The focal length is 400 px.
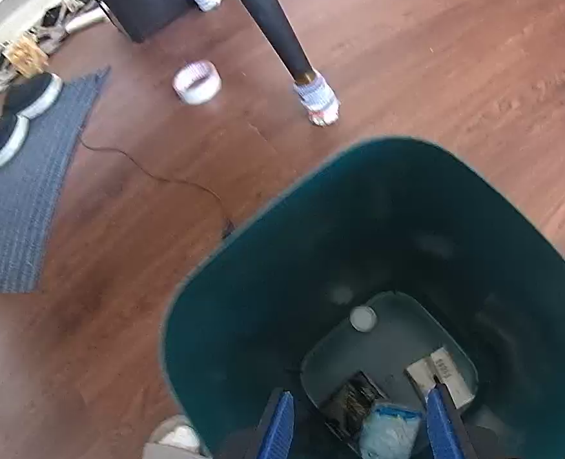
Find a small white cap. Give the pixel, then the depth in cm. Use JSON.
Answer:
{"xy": [362, 319], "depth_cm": 45.5}

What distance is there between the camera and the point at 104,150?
736 mm

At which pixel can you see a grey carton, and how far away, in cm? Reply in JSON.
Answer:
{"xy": [441, 374], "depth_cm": 40.2}

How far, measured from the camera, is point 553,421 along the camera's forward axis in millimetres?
180

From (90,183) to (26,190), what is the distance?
237 mm

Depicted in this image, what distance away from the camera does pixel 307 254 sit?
30.4 cm

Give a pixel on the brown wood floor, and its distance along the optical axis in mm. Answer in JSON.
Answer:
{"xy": [490, 70], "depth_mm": 583}

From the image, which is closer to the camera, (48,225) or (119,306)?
(119,306)

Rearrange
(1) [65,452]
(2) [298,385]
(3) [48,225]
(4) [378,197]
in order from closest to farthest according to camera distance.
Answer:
(4) [378,197], (2) [298,385], (1) [65,452], (3) [48,225]

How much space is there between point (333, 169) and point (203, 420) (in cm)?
16.8

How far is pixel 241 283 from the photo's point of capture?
0.270m

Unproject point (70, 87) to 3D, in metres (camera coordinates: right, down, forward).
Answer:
(-0.571, -0.389, 0.898)

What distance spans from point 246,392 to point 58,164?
72.6cm

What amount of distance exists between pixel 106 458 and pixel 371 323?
44.7 cm

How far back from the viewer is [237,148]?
63.2 centimetres

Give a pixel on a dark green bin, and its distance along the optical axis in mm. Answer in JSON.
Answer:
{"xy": [548, 309], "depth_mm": 209}

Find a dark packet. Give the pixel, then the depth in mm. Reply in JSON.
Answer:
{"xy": [354, 403], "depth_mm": 406}

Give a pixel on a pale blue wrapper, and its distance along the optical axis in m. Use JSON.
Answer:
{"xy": [391, 433], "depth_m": 0.377}

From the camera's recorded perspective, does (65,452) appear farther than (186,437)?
Yes

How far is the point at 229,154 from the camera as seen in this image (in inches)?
24.87

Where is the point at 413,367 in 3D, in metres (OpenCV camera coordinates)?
(0.148, 0.157, 0.415)

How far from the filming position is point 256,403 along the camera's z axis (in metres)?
0.296

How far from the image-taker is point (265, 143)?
2.038 feet
